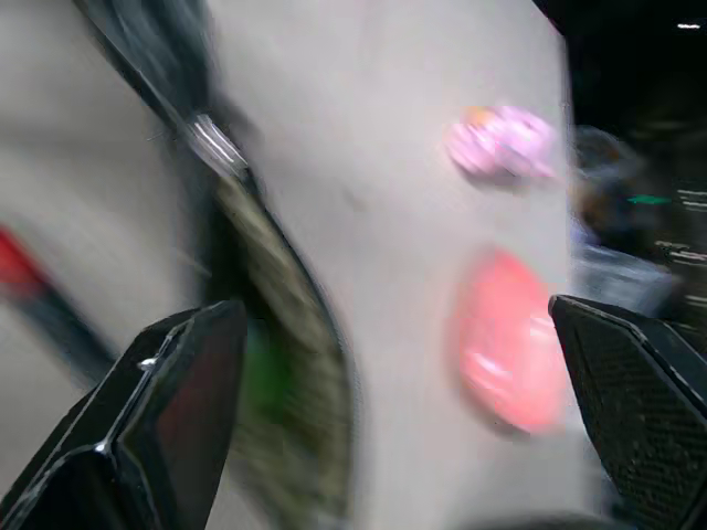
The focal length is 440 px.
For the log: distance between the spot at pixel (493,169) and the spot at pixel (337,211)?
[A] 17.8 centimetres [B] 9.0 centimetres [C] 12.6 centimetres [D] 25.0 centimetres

[A] 17.8 centimetres

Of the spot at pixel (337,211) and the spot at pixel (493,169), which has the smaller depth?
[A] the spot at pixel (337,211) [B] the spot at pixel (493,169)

[A] the spot at pixel (337,211)

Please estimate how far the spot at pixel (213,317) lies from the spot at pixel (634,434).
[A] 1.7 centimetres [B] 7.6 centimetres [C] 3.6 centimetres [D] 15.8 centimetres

[B] 7.6 centimetres

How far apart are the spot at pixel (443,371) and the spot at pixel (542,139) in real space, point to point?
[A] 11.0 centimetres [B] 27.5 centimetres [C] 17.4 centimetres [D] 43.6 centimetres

[B] 27.5 centimetres

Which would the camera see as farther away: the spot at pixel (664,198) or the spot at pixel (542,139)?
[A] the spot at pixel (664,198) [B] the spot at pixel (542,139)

[A] the spot at pixel (664,198)

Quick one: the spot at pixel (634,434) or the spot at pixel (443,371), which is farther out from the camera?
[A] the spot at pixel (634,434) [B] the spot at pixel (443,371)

[B] the spot at pixel (443,371)

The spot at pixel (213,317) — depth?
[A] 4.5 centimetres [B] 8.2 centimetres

[B] 8.2 centimetres

